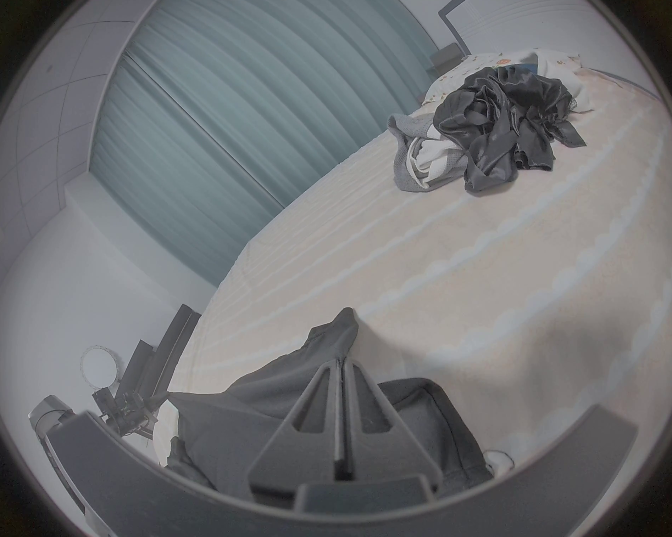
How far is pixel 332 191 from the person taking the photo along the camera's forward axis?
63.6cm

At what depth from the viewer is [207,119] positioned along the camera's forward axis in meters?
0.996

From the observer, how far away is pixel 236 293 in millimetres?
632

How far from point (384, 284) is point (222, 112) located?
169.0cm

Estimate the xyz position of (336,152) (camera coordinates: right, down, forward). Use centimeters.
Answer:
(0.5, -85.5, 121.6)

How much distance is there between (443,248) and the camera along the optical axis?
0.176 metres

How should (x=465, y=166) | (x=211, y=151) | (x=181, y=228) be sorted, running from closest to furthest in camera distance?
(x=465, y=166) < (x=211, y=151) < (x=181, y=228)

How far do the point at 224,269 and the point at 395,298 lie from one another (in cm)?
237.8

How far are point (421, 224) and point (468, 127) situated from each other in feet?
0.476

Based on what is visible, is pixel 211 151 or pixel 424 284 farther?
pixel 211 151

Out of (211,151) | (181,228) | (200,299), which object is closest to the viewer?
(211,151)

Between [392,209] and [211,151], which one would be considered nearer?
[392,209]

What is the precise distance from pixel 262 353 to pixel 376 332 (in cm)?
20.5

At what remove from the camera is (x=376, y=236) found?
27.0 centimetres

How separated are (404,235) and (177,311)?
2.452 m

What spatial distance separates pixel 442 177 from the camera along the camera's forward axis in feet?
0.753

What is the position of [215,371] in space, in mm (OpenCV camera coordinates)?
(-285, 244, 352)

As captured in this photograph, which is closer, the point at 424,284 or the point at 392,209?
the point at 424,284

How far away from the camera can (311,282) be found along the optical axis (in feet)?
1.020

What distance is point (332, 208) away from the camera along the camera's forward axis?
48.9cm

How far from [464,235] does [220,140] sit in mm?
1731

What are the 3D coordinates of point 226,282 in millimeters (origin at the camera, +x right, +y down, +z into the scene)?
(-622, 82, 948)

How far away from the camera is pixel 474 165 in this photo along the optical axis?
0.159 m
